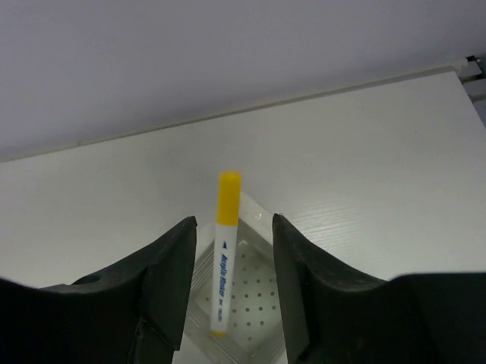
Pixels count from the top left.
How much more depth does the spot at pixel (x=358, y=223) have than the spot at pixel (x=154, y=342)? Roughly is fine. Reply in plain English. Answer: The extra depth of the spot at pixel (x=358, y=223) over the spot at pixel (x=154, y=342) is 245mm.
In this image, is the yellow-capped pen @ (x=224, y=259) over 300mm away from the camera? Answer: no
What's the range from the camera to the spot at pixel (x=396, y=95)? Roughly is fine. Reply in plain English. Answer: The camera is separated from the spot at pixel (x=396, y=95) by 380mm.
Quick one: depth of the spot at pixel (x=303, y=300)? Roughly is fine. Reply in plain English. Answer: By my estimate, the spot at pixel (x=303, y=300) is 70mm from the camera.
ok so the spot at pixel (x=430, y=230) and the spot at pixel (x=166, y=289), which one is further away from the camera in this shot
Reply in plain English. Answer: In this photo, of the spot at pixel (x=430, y=230) and the spot at pixel (x=166, y=289), the more distant one is the spot at pixel (x=430, y=230).
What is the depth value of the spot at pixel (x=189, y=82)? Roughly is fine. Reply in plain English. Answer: The range from the camera to the spot at pixel (x=189, y=82) is 329mm.
